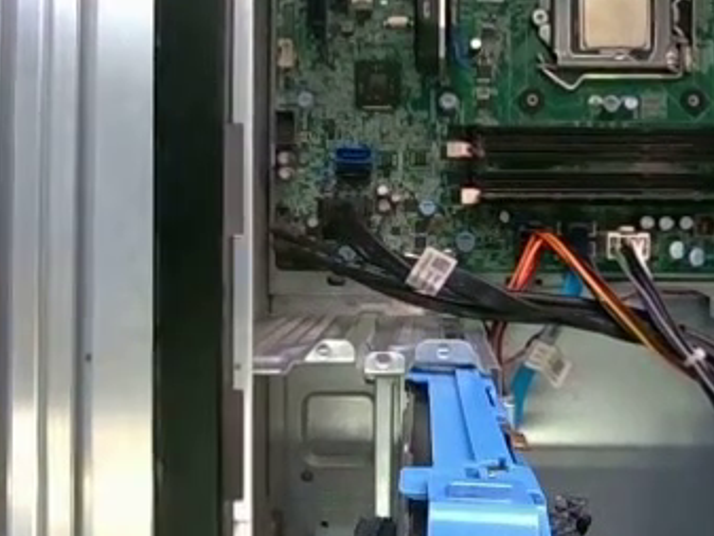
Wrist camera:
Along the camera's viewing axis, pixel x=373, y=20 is 0.384 m out.
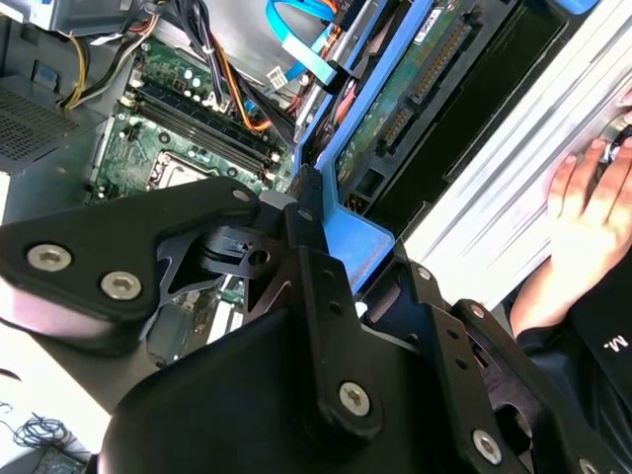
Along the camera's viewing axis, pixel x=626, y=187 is 0.382 m out.
